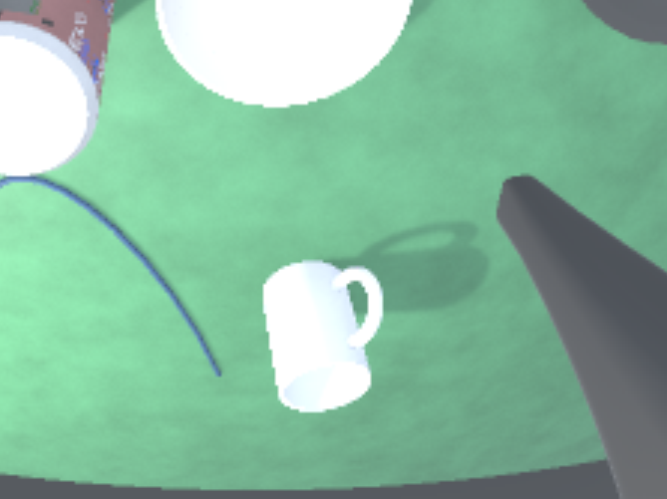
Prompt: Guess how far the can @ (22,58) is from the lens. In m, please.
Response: about 0.213 m

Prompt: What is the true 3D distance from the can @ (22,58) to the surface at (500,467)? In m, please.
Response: about 0.894 m

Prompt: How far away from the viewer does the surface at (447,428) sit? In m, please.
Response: about 0.774 m

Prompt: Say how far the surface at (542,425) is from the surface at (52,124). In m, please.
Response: about 0.779 m

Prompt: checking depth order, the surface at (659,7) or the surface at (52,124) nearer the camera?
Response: the surface at (52,124)

